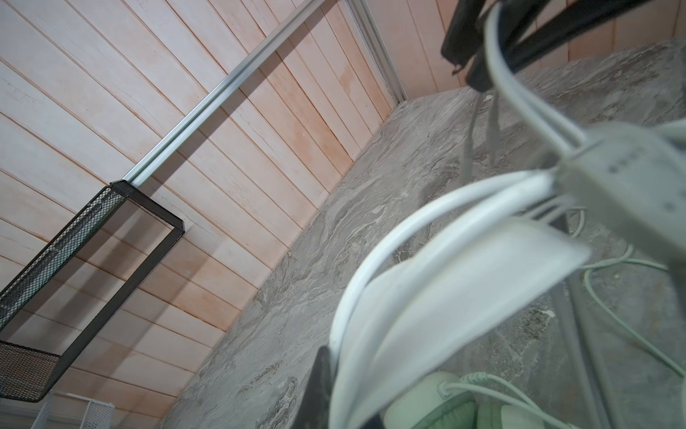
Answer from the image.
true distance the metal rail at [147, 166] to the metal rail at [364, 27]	0.70 metres.
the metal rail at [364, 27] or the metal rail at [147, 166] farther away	The metal rail at [364, 27].
